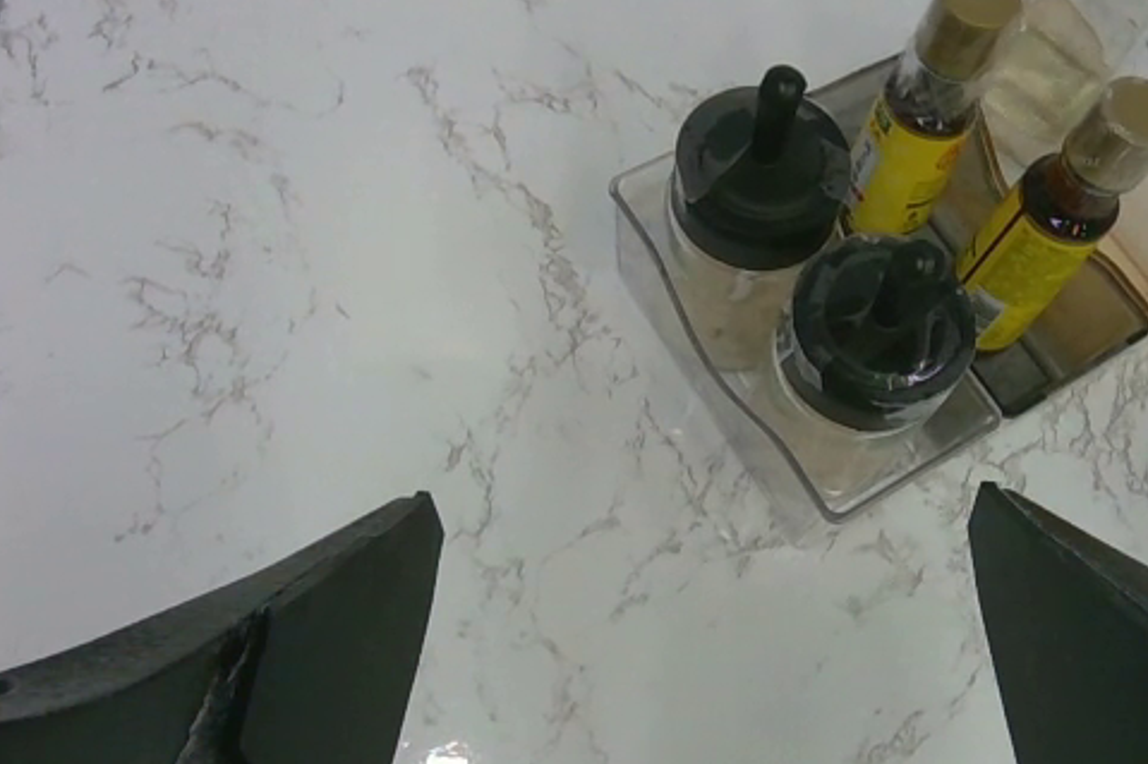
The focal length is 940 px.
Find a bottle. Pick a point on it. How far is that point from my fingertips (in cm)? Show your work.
Where the fingertips would meet: at (700, 516), depth ≈ 14.9 cm
Bottle: at (1058, 214), depth ≈ 32.8 cm
Forward = object depth - fingertip depth = 32.8 - 14.9 = 17.9 cm
Right of the fingertips ≈ 12.3 cm
Down from the fingertips ≈ -8.3 cm
Distance = √(forward² + right² + down²) = √(17.9² + 12.3² + (-8.3)²) = 23.3 cm
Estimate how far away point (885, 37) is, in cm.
49.6
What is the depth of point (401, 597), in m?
0.133
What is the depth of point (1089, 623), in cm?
10.1
